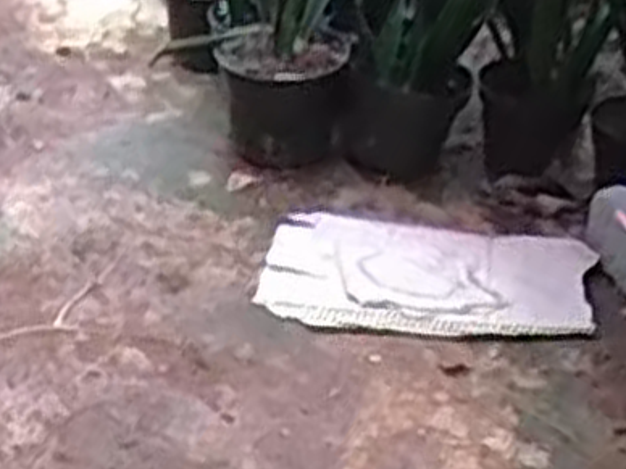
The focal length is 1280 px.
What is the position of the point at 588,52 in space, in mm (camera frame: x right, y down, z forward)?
(289, -191, 1350)

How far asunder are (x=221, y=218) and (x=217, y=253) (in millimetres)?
68

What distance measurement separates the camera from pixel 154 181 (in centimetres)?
135.3

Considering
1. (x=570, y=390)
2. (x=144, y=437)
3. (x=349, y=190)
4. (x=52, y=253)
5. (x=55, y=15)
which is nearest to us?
(x=144, y=437)

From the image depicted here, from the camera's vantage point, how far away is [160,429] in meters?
1.007

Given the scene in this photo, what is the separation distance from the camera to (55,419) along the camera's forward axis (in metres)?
1.015

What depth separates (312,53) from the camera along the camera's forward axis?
4.487 ft

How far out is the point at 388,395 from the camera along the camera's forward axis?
1068 millimetres

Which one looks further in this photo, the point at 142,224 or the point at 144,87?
the point at 144,87

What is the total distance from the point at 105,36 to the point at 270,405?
2.579ft

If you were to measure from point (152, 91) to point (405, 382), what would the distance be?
619mm

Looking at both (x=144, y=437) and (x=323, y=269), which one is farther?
(x=323, y=269)

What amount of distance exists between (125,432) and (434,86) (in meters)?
0.550

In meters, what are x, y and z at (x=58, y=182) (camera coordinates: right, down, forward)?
(-0.267, -0.054, 1.343)

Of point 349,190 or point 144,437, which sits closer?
point 144,437

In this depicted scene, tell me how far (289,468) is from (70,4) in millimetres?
984

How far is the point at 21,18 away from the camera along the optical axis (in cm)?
172.8

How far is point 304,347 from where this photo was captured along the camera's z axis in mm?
1126

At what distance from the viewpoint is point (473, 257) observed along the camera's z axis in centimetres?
125.2

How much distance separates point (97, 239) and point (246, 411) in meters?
0.296

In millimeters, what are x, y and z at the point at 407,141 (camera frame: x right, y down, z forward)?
(102, -101, 1392)

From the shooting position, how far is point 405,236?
1.292 meters

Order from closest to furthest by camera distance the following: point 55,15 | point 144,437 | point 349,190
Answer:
point 144,437 < point 349,190 < point 55,15
